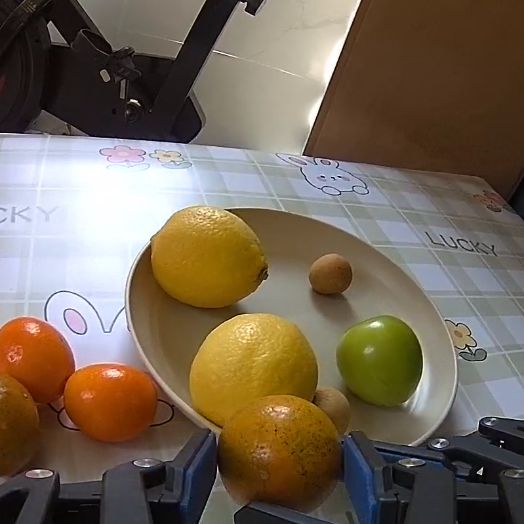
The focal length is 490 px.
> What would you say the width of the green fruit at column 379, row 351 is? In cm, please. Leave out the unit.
4.4
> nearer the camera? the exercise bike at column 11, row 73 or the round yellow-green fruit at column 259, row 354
round yellow-green fruit
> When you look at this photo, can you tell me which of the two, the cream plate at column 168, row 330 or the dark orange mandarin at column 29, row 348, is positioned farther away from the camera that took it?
cream plate
